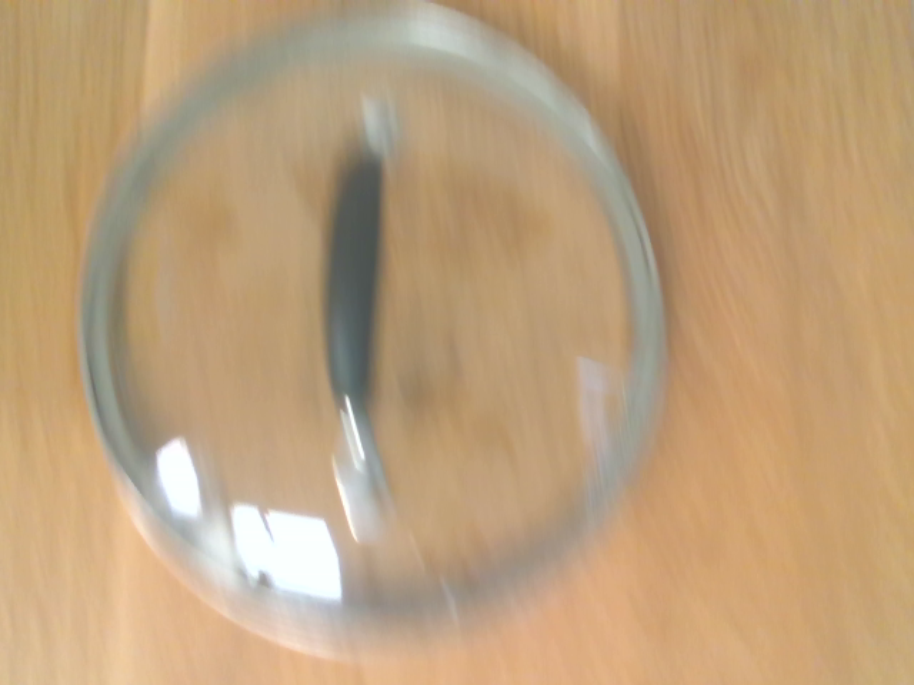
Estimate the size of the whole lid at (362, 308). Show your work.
Physical size ≈ 18.8 cm
Edge pixels: (248, 52), (489, 593)
Size in pixels = √((489 − 248)² + (593 − 52)²) = 592 px
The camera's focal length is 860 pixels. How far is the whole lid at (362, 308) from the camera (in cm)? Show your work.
Depth = focal length × physical size / size in pixels = 860 × 18.8 / 592 = 27.3 cm
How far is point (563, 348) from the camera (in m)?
0.272
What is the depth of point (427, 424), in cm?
26.8
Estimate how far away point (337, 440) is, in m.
0.267
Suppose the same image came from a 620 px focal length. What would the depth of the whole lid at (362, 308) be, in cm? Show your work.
Depth = focal length × physical size / size in pixels = 620 × 18.8 / 592 = 19.7 cm
